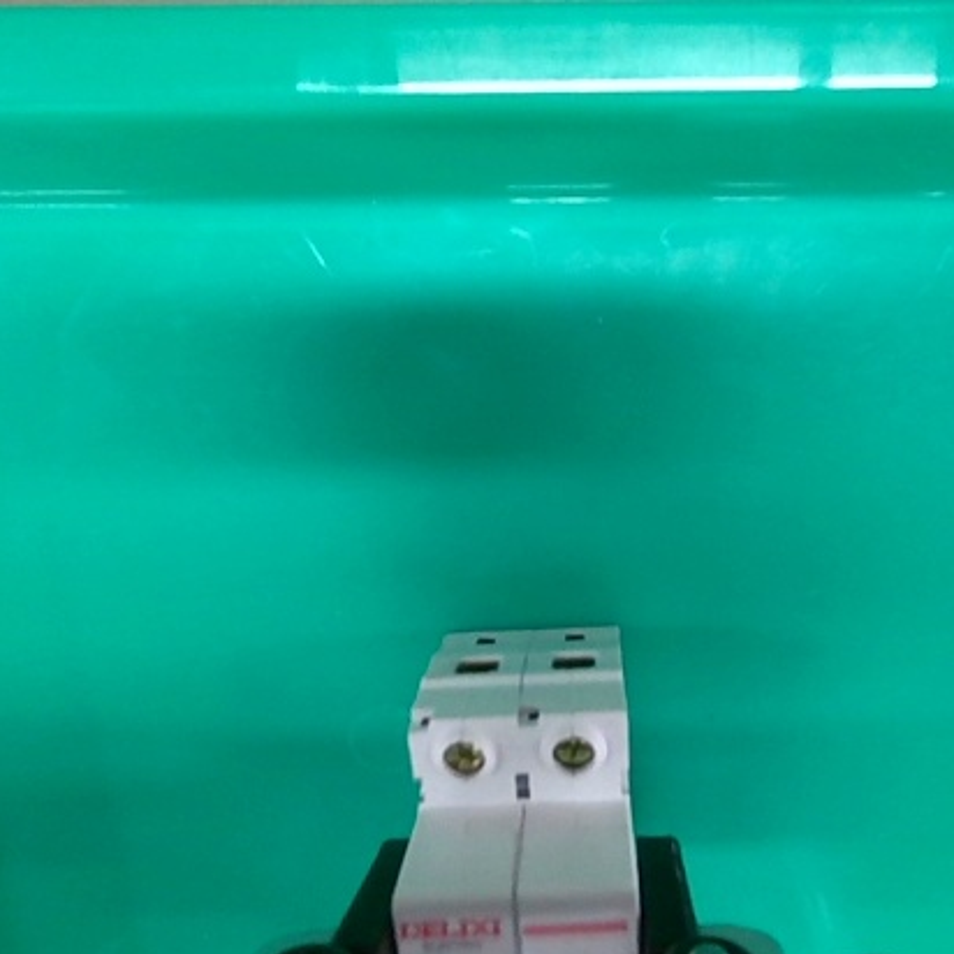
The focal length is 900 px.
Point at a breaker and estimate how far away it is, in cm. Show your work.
Pixel: (515, 897)
Endpoints: (399, 876), (635, 867)
Size in pixels = √((635 − 399)² + (876 − 867)²) = 236 px
Real size ≈ 3.6 cm
Distance = focal length × real size / size in pixels = 900 × 3.6 / 236 = 13.7 cm
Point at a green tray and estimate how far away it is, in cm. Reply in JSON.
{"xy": [857, 353], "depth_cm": 16.9}
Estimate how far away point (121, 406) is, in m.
0.17
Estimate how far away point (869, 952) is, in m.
0.21
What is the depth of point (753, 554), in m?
0.18
